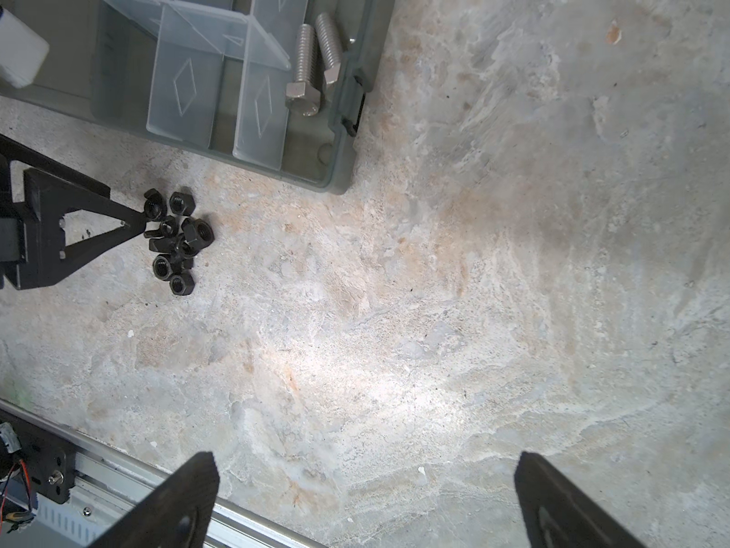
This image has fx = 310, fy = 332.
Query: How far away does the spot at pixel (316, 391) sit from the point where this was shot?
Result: It's about 260 millimeters away.
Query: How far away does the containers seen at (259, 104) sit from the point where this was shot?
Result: It's about 206 millimeters away.
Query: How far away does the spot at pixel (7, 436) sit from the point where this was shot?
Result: It's about 346 millimeters away.
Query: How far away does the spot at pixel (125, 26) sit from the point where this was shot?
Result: It's about 244 millimeters away.
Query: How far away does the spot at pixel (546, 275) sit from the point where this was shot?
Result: It's about 209 millimeters away.
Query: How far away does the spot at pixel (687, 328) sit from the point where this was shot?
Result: It's about 190 millimeters away.
